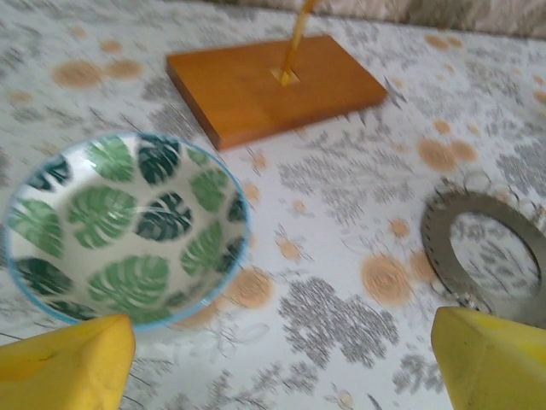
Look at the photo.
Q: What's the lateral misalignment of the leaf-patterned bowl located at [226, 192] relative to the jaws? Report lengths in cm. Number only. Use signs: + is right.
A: -3.3
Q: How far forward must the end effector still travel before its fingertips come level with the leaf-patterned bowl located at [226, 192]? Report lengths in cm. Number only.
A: 12.3
